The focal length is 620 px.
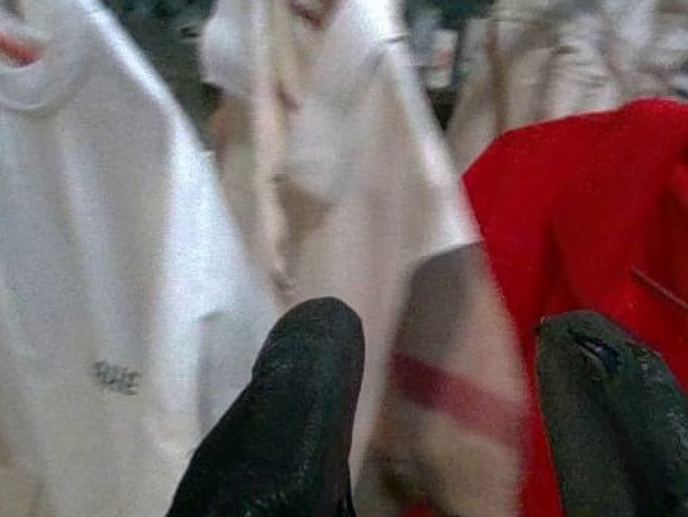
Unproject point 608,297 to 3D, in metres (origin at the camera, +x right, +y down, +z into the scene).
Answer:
(0.140, 0.021, 0.316)

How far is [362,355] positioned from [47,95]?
0.878 ft

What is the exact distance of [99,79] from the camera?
27.2 cm

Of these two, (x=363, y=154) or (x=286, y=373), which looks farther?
(x=363, y=154)

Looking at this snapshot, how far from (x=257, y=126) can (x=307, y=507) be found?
0.322m

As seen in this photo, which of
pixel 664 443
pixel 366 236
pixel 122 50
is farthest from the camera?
pixel 366 236

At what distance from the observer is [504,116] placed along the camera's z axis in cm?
50.1

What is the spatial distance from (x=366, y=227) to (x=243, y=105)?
0.106 metres

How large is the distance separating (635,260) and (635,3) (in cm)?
21.2

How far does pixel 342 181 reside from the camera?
32.3cm

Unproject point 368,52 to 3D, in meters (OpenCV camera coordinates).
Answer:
(0.012, -0.096, 0.292)

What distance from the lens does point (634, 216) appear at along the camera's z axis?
0.309m

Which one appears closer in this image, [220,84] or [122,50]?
[122,50]

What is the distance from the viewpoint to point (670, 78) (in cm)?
41.3

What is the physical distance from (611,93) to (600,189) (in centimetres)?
15.0

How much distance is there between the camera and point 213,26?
0.347 m

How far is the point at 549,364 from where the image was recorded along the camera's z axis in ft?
0.309

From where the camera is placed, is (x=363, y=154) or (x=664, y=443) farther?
(x=363, y=154)

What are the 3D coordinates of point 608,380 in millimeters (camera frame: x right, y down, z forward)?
(32, 15, 71)

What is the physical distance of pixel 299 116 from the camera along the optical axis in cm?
34.4

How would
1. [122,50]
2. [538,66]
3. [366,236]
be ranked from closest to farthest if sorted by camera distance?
1. [122,50]
2. [366,236]
3. [538,66]

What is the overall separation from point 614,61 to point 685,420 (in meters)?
0.431

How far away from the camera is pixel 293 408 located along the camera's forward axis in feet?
0.232
